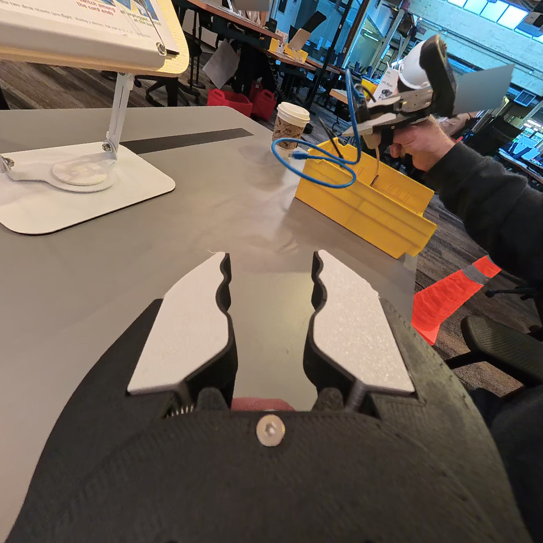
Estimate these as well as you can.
(1) What's the camera-distance offset of the spot at 407,11 beyond the spot at 280,55? No need to be exact. Say it as you would aloud.
Solution: Two hundred twenty-eight centimetres
(2) Please tell me the depth of the spot at 521,121 as seen from the camera. No need to be exact. Say it as you would aloud.
Solution: Four hundred seventy-seven centimetres
(3) Let me know the depth of the spot at 47,117. No need to be exact. Say it as you would aloud.
Solution: Forty-two centimetres
